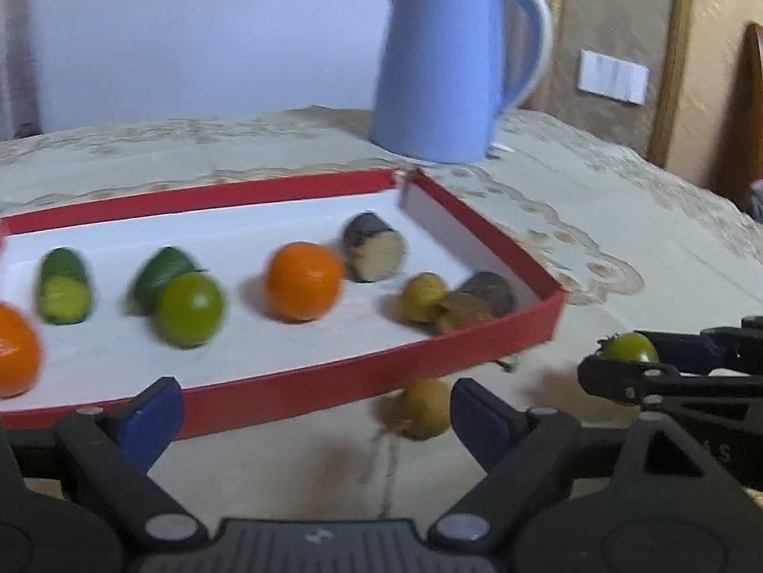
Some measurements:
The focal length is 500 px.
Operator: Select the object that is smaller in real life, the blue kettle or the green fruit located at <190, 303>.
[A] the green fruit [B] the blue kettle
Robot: A
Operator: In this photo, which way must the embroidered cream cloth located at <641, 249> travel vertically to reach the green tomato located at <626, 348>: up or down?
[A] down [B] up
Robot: A
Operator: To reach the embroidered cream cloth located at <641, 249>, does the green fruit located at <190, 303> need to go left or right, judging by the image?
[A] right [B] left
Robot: A
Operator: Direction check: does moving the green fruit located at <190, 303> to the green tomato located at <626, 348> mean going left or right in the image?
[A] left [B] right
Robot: B
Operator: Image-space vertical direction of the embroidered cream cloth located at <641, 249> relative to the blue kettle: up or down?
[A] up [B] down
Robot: B
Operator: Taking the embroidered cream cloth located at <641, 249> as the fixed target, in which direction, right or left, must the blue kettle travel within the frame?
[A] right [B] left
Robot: A
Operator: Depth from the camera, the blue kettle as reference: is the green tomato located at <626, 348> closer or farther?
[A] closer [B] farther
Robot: A
